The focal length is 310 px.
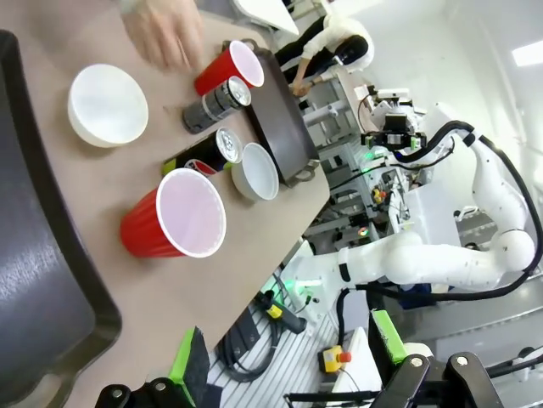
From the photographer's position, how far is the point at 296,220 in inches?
30.87

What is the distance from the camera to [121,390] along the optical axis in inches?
3.61

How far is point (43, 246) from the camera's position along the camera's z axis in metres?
0.267

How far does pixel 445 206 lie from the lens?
238.9 cm

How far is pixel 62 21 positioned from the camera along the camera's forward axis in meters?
0.325

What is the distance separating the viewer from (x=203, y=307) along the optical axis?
1.512ft

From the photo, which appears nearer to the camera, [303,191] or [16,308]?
[16,308]

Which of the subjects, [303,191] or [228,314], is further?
[303,191]

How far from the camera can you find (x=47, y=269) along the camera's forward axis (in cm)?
26.5

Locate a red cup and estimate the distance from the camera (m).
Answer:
(176, 223), 0.361 m

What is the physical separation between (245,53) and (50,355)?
0.580 metres

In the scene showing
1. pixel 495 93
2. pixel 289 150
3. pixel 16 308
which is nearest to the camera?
pixel 16 308

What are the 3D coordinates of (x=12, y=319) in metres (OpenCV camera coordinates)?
(-0.241, 0.103, 0.209)

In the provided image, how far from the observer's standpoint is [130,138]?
13.95 inches

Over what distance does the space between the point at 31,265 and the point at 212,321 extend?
0.293 m

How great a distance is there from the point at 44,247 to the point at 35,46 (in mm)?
268

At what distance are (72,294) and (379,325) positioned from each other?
12.36 inches

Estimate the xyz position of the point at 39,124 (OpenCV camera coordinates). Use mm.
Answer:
(-265, -101, 284)
